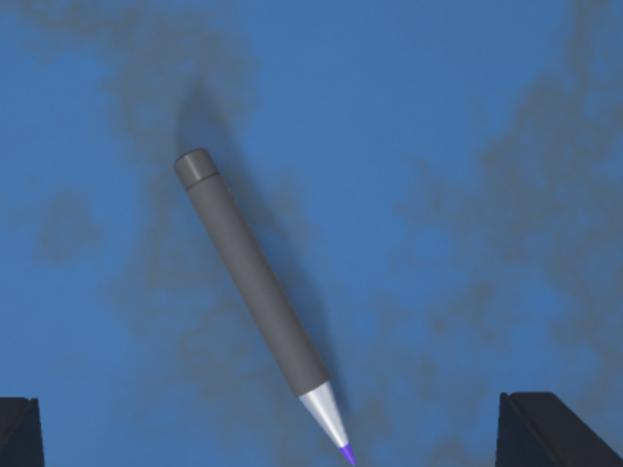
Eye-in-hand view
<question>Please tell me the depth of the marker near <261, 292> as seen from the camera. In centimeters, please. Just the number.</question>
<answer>19.3</answer>
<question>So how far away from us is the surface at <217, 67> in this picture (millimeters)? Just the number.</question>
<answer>217</answer>
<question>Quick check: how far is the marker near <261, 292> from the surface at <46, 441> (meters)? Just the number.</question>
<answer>0.078</answer>
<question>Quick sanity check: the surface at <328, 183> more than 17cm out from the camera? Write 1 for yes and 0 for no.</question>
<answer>1</answer>
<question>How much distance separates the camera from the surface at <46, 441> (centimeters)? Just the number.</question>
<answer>18.2</answer>
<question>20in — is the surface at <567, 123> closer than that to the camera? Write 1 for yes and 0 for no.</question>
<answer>1</answer>
